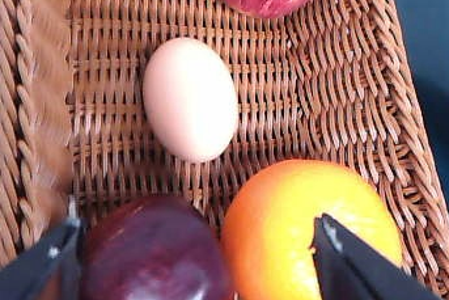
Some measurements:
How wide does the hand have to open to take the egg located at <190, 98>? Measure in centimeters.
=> Approximately 4.4 centimeters
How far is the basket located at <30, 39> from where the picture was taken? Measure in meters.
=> Approximately 0.233 meters
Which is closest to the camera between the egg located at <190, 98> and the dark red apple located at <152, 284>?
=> The dark red apple
